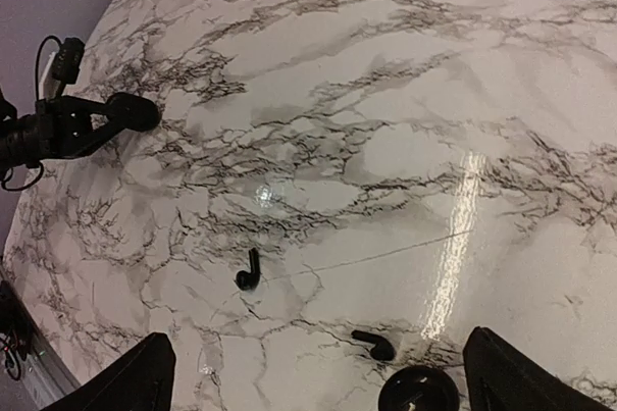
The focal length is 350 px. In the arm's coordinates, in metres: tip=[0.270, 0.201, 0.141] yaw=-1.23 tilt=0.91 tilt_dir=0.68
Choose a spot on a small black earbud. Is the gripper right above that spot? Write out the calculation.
Small black earbud: pixel (248, 281)
Going straight down, the gripper lands at: (402, 330)
Gap right in the image: about -0.112 m
Gap up in the image: about 0.037 m
Image right, in the arm's axes = (cos(yaw), sin(yaw)) = (cos(-1.23), sin(-1.23)) = (0.334, -0.942)
Image up, in the arm's axes = (-sin(yaw), cos(yaw)) = (0.942, 0.334)
Move = gap right * image right + gap up * image up = -0.112 * (0.334, -0.942) + 0.037 * (0.942, 0.334) = (-0.003, 0.118) m
New position = tip + move = (0.270, 0.201) + (-0.003, 0.118) = (0.267, 0.319) m
Distance to move = sqrt((-0.003)^2 + 0.118^2) = 0.118 m
Lined up (within 0.02 m)? 0.118 >= 0.02, so no
